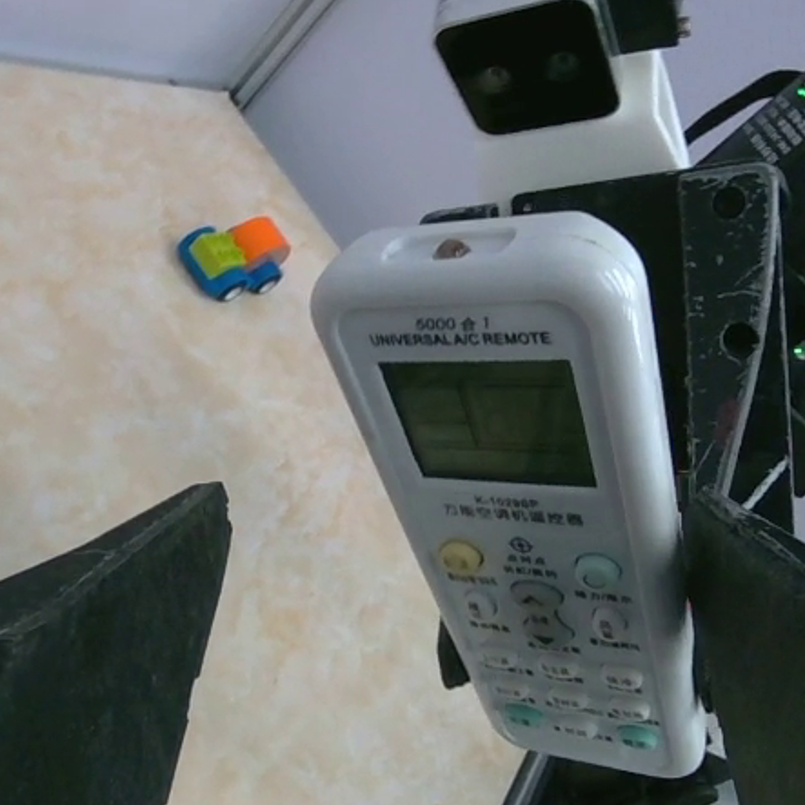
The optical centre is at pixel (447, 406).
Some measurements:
Input: so where's the remote control relative to the camera? x, y, z please, in inches, axes x right, y down, z forward.
Output: (0.2, -0.5, 4.5)
